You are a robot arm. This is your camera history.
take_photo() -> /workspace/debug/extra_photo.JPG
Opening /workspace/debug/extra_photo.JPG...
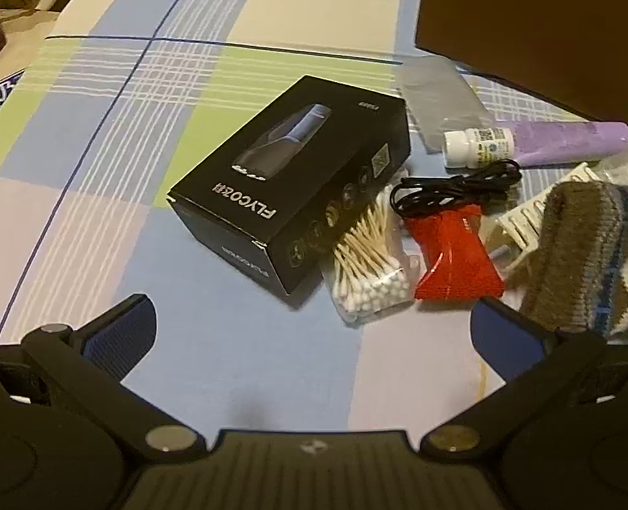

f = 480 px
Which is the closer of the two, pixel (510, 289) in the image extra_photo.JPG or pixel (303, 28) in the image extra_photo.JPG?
pixel (510, 289) in the image extra_photo.JPG

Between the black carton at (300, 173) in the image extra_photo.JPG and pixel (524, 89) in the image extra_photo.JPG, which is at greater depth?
pixel (524, 89) in the image extra_photo.JPG

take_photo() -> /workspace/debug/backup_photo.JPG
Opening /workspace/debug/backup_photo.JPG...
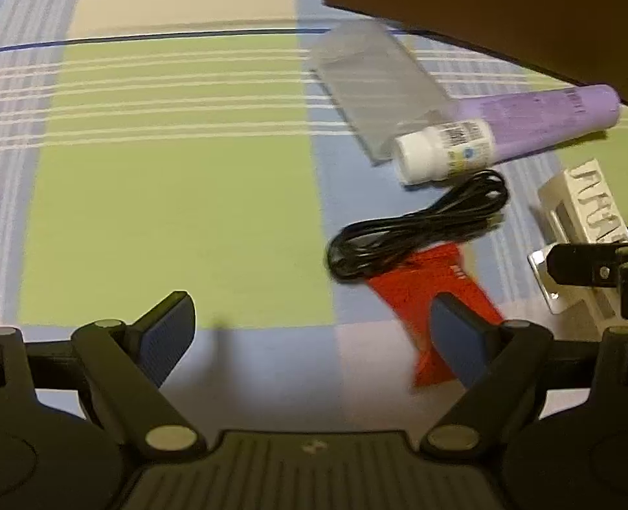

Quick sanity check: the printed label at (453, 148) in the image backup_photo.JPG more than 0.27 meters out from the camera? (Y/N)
N

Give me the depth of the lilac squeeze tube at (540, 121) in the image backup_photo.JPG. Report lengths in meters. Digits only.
0.241

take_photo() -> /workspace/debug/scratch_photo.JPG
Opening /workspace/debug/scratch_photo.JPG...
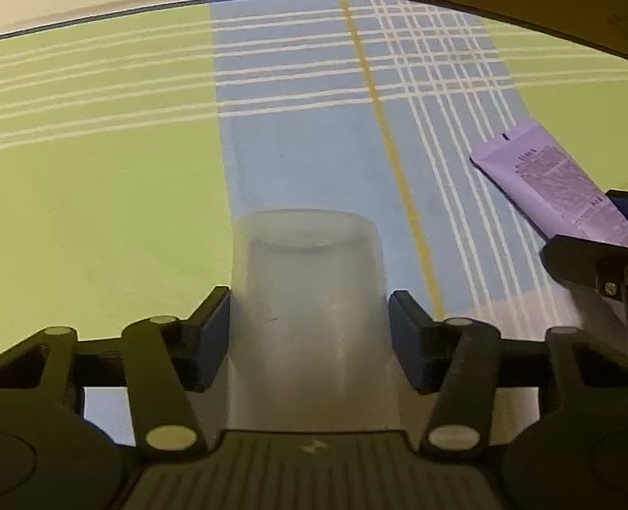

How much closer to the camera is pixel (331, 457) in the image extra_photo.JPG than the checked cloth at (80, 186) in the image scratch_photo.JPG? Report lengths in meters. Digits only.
0.123

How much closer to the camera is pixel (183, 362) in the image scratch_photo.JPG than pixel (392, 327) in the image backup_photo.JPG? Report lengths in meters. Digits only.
0.110

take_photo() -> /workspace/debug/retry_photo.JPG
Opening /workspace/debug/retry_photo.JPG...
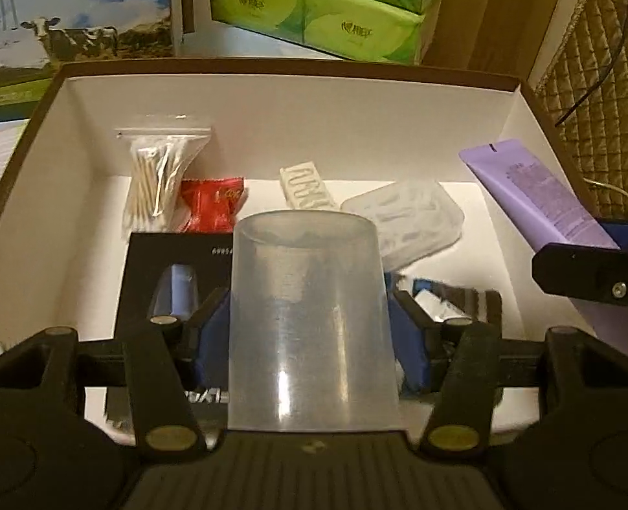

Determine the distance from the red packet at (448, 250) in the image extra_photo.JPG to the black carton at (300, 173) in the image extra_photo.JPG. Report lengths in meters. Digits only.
0.090

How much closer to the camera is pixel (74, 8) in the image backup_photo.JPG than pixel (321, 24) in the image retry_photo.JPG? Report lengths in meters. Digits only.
0.224

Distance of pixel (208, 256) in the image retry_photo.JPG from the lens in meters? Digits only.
0.295

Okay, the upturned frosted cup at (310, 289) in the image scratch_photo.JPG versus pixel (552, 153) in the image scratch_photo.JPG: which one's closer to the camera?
upturned frosted cup at (310, 289) in the image scratch_photo.JPG

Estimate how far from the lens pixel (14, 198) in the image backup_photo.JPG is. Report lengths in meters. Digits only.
0.215

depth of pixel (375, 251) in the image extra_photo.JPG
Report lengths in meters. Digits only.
0.266

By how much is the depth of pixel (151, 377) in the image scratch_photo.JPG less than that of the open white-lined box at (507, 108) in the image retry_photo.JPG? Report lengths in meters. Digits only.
0.256

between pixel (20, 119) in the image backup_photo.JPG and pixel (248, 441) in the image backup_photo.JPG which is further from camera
pixel (20, 119) in the image backup_photo.JPG

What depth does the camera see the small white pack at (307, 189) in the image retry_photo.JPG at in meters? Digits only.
0.334

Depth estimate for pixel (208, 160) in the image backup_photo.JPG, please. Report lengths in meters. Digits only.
0.234

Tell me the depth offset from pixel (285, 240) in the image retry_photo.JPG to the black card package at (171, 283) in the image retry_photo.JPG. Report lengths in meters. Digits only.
0.133

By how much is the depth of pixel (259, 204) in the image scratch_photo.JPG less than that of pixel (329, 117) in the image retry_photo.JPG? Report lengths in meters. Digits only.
0.154

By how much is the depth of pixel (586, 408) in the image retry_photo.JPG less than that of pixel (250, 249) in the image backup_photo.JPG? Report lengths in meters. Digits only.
0.157

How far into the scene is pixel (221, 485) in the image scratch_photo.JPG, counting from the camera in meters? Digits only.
0.056

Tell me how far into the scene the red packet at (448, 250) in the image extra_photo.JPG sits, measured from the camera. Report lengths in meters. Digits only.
0.255

